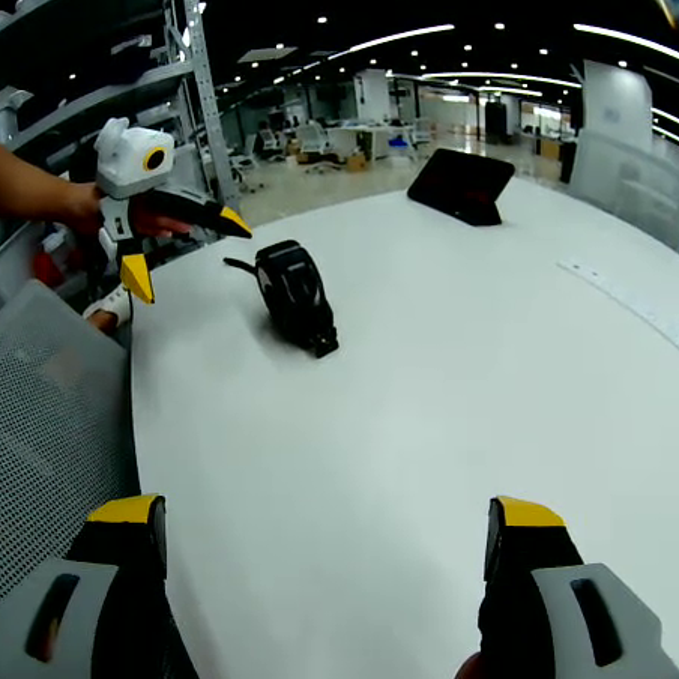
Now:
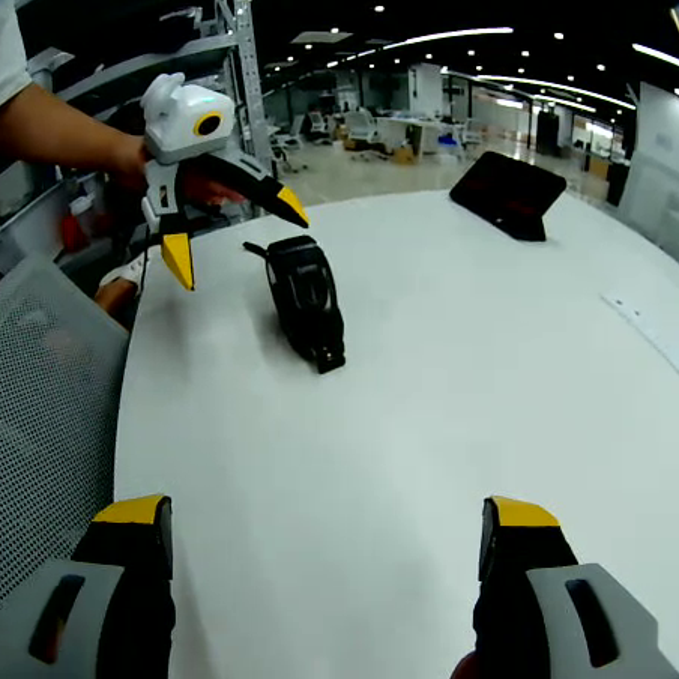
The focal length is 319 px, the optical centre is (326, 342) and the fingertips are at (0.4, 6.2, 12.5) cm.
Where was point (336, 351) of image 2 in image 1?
[329, 337]
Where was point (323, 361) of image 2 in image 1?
[320, 346]
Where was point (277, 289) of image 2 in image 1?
[269, 289]
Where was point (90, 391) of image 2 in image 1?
[99, 406]
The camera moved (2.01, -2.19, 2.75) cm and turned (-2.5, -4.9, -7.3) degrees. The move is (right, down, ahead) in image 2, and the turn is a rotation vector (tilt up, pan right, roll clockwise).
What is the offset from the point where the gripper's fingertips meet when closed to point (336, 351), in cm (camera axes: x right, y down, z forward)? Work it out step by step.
In image 1: (329, 337)
Lens distortion: small
Corrected for the turn = (329, 337) rotated by (2.5, 4.9, 7.3) degrees = (358, 325)
Parallax in y = 325 - 351 = -26 px
Pixels from centre = 325 - 342 = -17 px
Depth = (focal length × move down - pixels from centre × move ahead) / parallax = (319 × (-2.19) - (-17) × 2.75) / (-26) = (-698.61 - (-46.75)) / (-26) = -651.86 / (-26) = 25.1 cm
Right of the camera = (x - centre x) × depth / focal length = (336 - 326) × 25.1 / 319 = 0.8 cm
Down from the camera = (y - centre y) × depth / focal length = (351 - 342) × 25.1 / 319 = 0.7 cm
Offset = (right, down, depth) - fingertips = (0.8, 0.7, 25.1) - (0.4, 6.2, 12.5) = (0.4, -5.5, 12.6) cm
Would closing now pinch that exact spot? no
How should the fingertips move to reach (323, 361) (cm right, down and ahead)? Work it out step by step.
In image 1: (320, 346)
Lens distortion: small
Corrected for the turn = (320, 346) rotated by (2.5, 4.9, 7.3) degrees = (348, 333)
Parallax in y = 333 - 361 = -28 px
Pixels from centre = 333 - 342 = -9 px
Depth = (focal length × move down - pixels from centre × move ahead) / parallax = (319 × (-2.19) - (-9) × 2.75) / (-28) = (-698.61 - (-24.75)) / (-28) = -673.86 / (-28) = 24.1 cm
Right of the camera = (x - centre x) × depth / focal length = (323 - 326) × 24.1 / 319 = -0.2 cm
Down from the camera = (y - centre y) × depth / focal length = (361 - 342) × 24.1 / 319 = 1.4 cm
Offset = (right, down, depth) - fingertips = (-0.2, 1.4, 24.1) - (0.4, 6.2, 12.5) = (-0.6, -4.8, 11.6) cm
Would closing now pinch that exact spot? no
